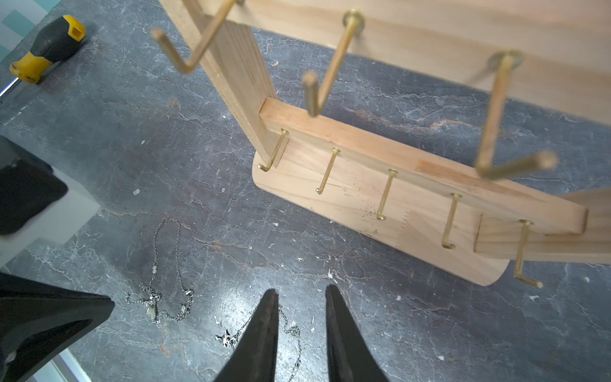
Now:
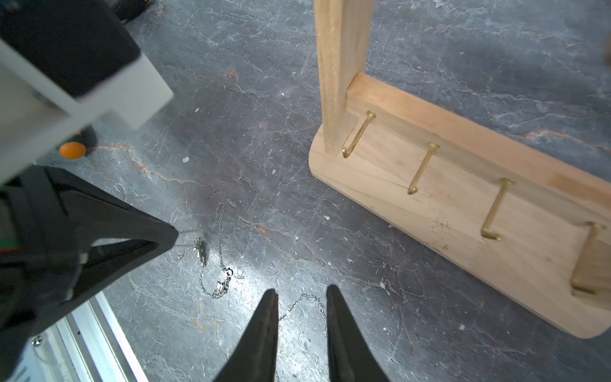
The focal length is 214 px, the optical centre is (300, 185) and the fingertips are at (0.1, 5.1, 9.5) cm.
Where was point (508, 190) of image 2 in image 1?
[396, 178]
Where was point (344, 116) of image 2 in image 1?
[268, 134]
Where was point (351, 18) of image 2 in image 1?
[232, 63]
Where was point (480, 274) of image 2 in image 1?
[406, 249]
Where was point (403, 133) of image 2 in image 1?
[313, 143]
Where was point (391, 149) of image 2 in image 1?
[322, 154]
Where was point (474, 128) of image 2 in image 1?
[360, 133]
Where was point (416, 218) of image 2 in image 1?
[349, 211]
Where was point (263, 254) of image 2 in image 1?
[221, 269]
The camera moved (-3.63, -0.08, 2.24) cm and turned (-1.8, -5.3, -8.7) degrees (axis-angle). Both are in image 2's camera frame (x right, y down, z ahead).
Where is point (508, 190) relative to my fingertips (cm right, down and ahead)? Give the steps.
Match in image 1: (396, 178)
Lens distortion: small
With the camera's turn undone = (396, 178) rotated by (1.8, 5.3, 8.7) degrees = (421, 188)
Shift in x = 421 - 508 = -87 px
Pixels from centre = 421 - 300 = 121 px
Depth = (focal length * move right - pixels from centre * move ahead) / shift = (214 * (-3.63) - 121 * 2.24) / (-87) = (-776.82 - 271.04) / (-87) = -1047.86 / (-87) = 12.0 cm
Right of the camera = (x - centre x) * depth / focal length = (508 - 300) * 12.0 / 214 = 11.7 cm
Down from the camera = (y - centre y) * depth / focal length = (190 - 185) * 12.0 / 214 = 0.3 cm
From the fingertips = (right, down, depth) - fingertips = (11.7, 0.3, 12.0) - (0.1, 5.1, 9.5) = (11.6, -4.8, 2.5) cm
Would the fingertips close on that exact spot? no
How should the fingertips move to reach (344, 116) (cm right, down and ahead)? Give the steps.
Match in image 1: (268, 134)
Lens distortion: small
With the camera's turn undone = (268, 134) rotated by (1.8, 5.3, 8.7) degrees = (296, 125)
Shift in x = 296 - 344 = -48 px
Pixels from centre = 296 - 300 = -4 px
Depth = (focal length * move right - pixels from centre * move ahead) / shift = (214 * (-3.63) - (-4) * 2.24) / (-48) = (-776.82 - (-8.96)) / (-48) = -767.86 / (-48) = 16.0 cm
Right of the camera: about 3.3 cm
Down from the camera: about -4.7 cm
From the fingertips = (right, down, depth) - fingertips = (3.3, -4.7, 16.0) - (0.1, 5.1, 9.5) = (3.2, -9.8, 6.5) cm
Would the fingertips close on that exact spot? no
